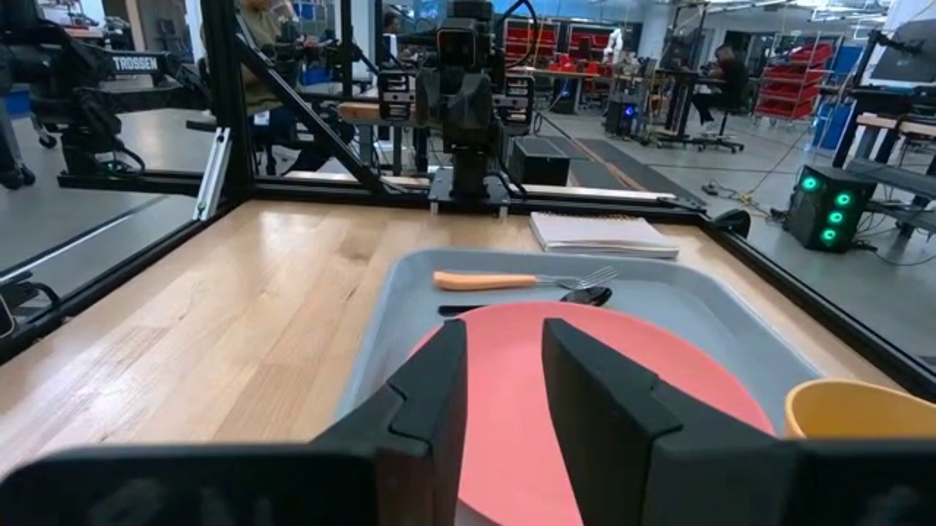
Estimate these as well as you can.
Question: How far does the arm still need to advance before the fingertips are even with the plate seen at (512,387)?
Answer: around 20.3 cm

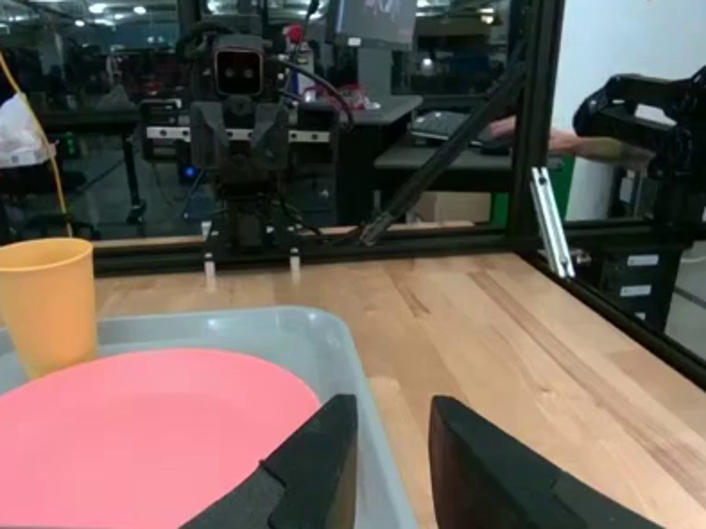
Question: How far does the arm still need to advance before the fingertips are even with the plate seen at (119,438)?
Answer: around 25.5 cm

